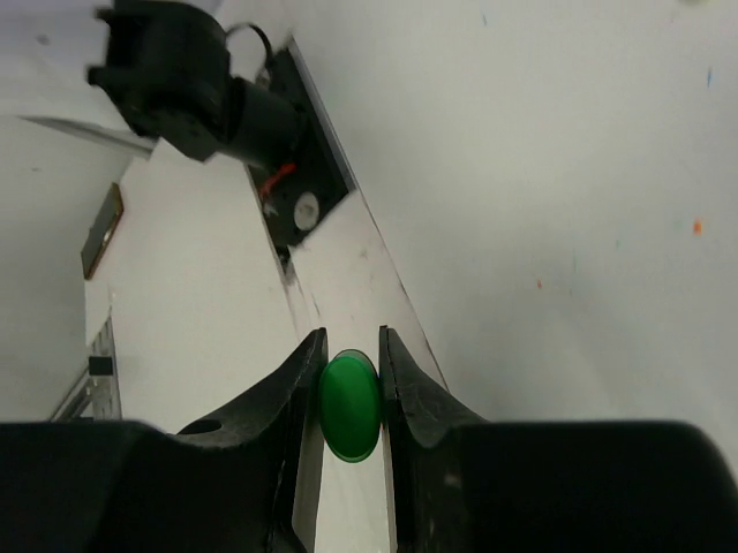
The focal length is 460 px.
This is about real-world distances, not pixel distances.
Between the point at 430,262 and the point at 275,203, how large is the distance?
0.600 feet

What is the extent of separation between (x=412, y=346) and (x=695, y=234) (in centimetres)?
15.2

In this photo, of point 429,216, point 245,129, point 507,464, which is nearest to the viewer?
point 507,464

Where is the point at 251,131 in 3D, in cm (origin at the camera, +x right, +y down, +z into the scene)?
(-9.2, -11.4, 34.9)

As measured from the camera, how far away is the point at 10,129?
63.8cm

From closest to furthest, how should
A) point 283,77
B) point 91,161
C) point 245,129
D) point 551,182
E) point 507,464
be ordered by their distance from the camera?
point 507,464 < point 551,182 < point 245,129 < point 283,77 < point 91,161

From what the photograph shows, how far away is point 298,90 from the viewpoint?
403 mm

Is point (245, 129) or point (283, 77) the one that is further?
point (283, 77)

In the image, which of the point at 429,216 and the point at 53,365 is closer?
the point at 429,216

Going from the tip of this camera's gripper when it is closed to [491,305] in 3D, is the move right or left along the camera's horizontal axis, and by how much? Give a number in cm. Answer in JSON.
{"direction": "right", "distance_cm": 6.9}

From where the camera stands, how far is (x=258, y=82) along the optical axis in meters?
0.456

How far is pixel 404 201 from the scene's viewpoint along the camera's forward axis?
29.8 centimetres

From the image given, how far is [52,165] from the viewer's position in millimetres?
702

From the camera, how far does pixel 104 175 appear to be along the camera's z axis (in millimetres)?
749

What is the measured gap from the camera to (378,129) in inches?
12.86

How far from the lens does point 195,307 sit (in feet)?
1.606

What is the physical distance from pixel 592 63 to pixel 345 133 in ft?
0.601

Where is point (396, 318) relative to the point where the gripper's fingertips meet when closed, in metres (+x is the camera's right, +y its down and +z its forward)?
(0.021, 0.005, 0.137)

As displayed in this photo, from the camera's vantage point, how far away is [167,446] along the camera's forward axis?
0.109 feet

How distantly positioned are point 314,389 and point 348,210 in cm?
25.2

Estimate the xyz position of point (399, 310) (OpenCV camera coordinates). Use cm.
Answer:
(1.8, 1.9, 28.6)

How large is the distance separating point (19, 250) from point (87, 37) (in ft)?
2.141

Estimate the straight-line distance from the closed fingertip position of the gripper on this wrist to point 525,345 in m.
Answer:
0.112

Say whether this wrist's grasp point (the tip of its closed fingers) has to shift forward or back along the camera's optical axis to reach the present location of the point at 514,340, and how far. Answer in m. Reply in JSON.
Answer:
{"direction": "forward", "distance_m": 0.080}

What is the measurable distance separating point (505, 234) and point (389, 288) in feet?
0.278

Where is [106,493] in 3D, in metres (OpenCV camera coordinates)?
(-0.018, 0.015, 0.031)

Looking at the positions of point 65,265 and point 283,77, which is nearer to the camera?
point 283,77
